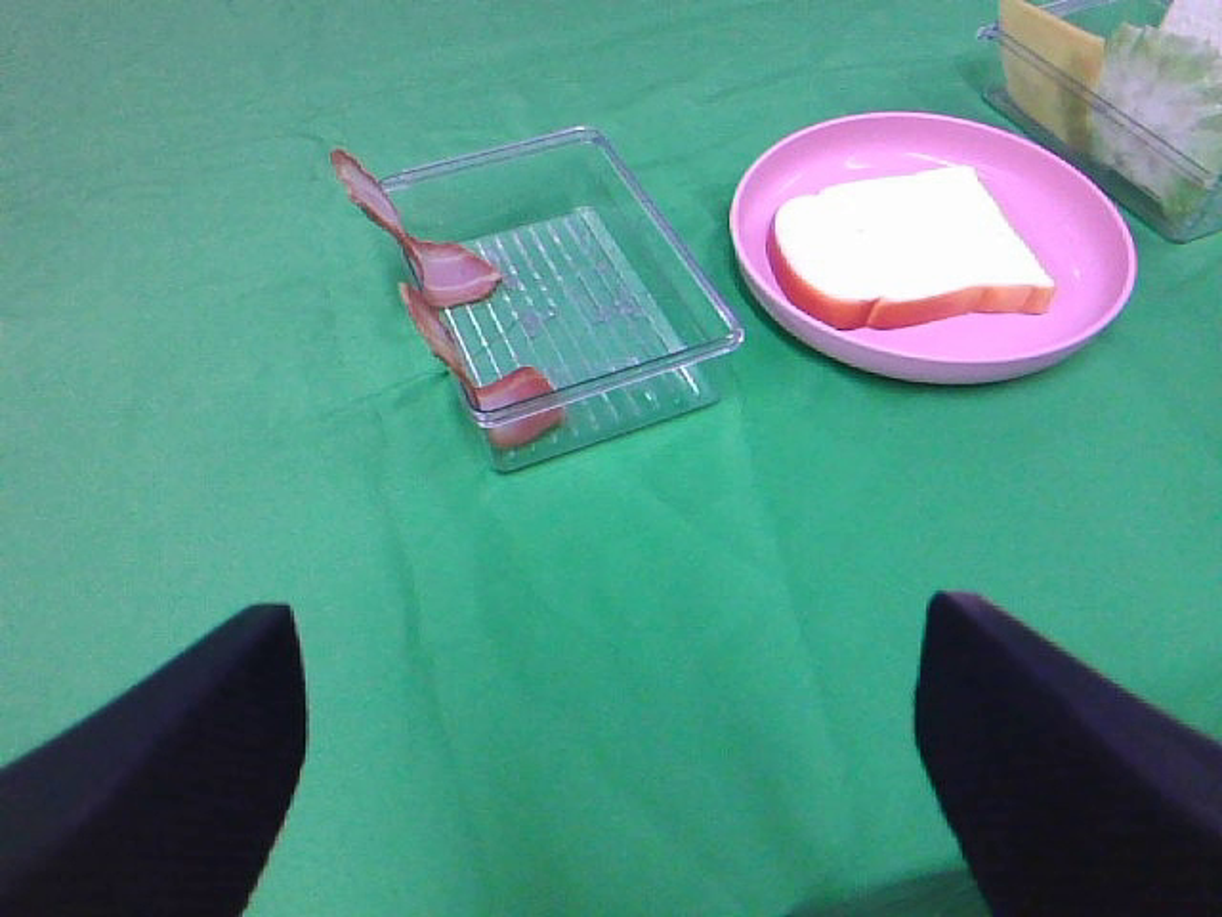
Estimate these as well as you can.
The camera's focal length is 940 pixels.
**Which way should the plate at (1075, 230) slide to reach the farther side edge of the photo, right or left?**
left

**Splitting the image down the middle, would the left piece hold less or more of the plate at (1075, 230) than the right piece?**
less

